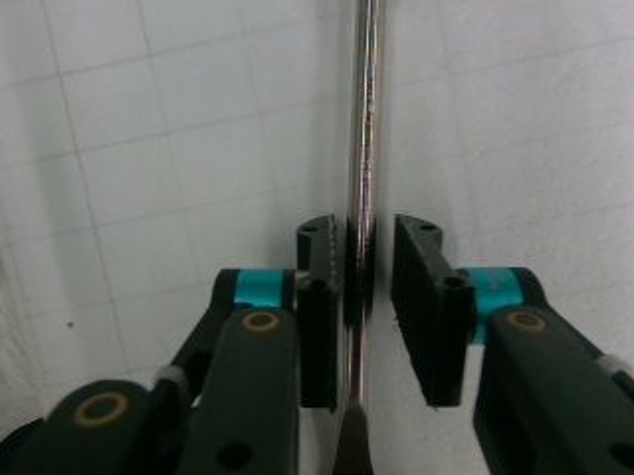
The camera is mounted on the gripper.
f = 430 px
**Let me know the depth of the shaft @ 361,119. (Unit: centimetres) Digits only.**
10.5

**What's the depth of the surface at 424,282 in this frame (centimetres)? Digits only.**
7.5

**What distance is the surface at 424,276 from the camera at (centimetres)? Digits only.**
7.5

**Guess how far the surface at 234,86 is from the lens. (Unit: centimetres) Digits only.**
10.7

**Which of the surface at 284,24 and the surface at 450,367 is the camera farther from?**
surface at 284,24

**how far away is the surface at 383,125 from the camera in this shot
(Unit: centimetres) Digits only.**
10.6

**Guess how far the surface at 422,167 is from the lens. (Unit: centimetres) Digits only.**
10.6

